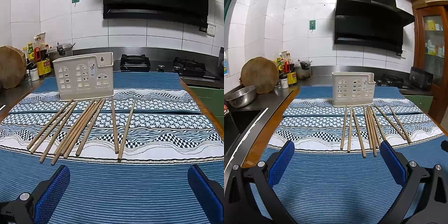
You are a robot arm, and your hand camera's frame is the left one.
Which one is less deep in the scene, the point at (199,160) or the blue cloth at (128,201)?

The blue cloth at (128,201) is in front.

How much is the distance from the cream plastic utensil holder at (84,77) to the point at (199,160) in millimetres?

Roughly 388 millimetres.

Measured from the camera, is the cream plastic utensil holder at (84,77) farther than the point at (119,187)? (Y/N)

Y

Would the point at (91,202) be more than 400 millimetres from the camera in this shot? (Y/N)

N

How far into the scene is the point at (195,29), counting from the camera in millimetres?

Estimated at 1003 millimetres.

